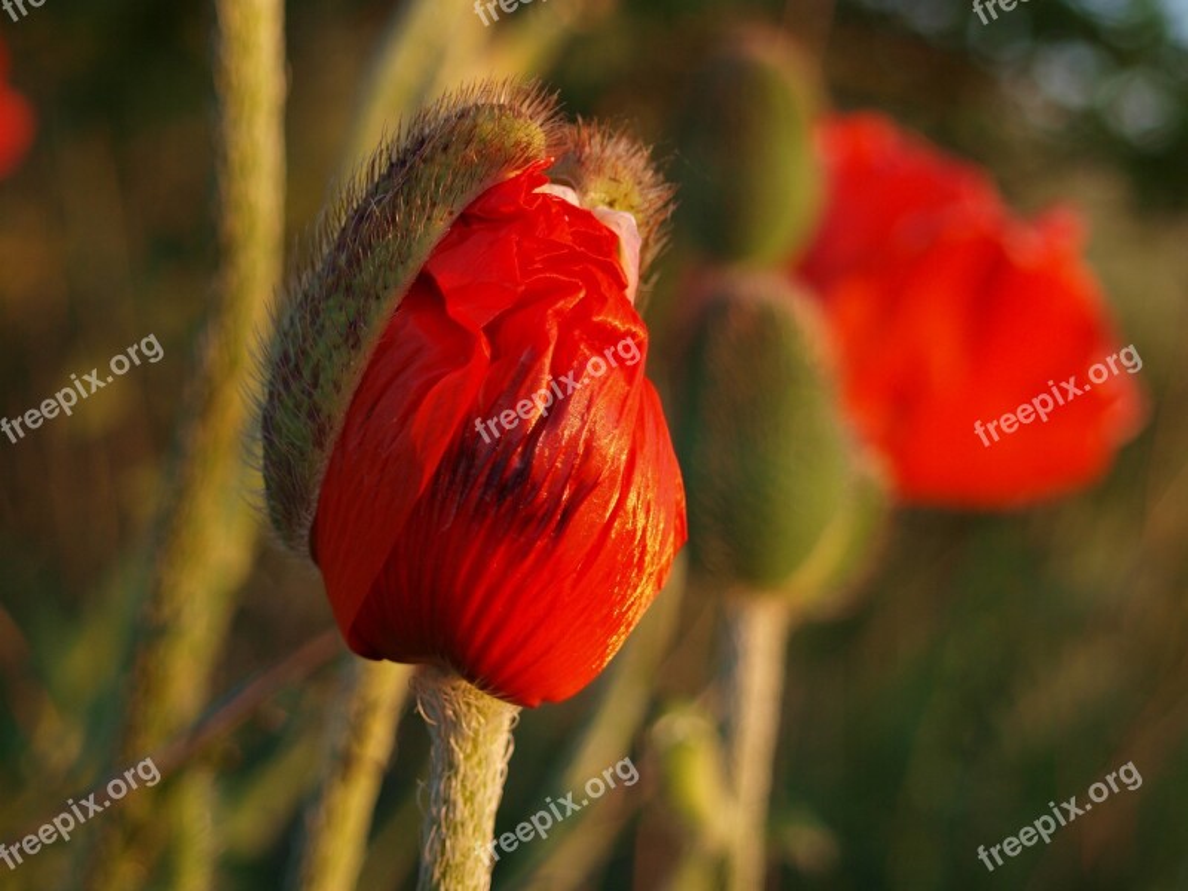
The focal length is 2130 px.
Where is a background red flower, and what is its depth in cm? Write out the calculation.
Position in the image: (958, 322)
Edges: (836, 118), (1062, 492)
Apparent span = sqrt((1062 - 836)^2 + (492 - 118)^2) = 437 px
True span ≈ 3.7 cm
Depth = focal length * true span / apparent span = 2130 * 3.7 / 437 = 18.0 cm
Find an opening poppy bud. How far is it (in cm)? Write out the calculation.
Position in the image: (478, 407)
Edges: (465, 95), (501, 697)
Apparent span = sqrt((501 - 465)^2 + (697 - 95)^2) = 603 px
True span ≈ 2.4 cm
Depth = focal length * true span / apparent span = 2130 * 2.4 / 603 = 8.5 cm
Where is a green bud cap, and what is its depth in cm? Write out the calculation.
Position in the image: (380, 273)
Edges: (269, 514), (505, 82)
Apparent span = sqrt((505 - 269)^2 + (514 - 82)^2) = 492 px
True span ≈ 2.0 cm
Depth = focal length * true span / apparent span = 2130 * 2.0 / 492 = 8.7 cm
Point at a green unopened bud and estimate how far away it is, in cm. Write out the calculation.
Position in the image: (768, 446)
Edges: (738, 273), (801, 603)
Apparent span = sqrt((801 - 738)^2 + (603 - 273)^2) = 336 px
True span ≈ 2.2 cm
Depth = focal length * true span / apparent span = 2130 * 2.2 / 336 = 13.9 cm
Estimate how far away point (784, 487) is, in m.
0.137
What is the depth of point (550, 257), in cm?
8.5
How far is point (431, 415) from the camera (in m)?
0.083
